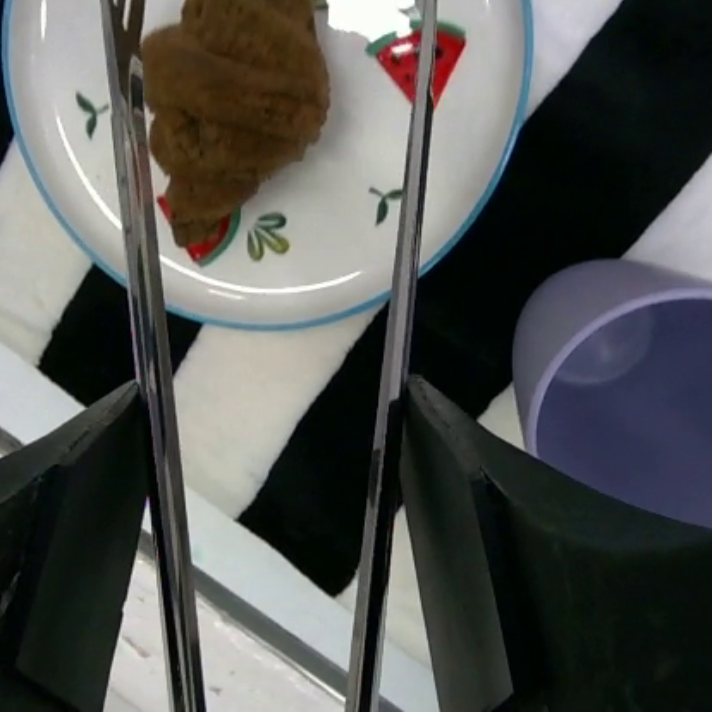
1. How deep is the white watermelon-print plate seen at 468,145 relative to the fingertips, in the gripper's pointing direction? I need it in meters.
0.128 m
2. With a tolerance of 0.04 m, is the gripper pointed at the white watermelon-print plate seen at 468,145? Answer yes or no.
no
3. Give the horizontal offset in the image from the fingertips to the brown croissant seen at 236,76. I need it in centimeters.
left by 1.5 cm
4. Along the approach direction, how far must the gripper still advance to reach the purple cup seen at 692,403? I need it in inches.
1.4 in
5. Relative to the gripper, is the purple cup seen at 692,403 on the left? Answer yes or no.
no
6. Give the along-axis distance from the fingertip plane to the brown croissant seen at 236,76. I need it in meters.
0.121 m
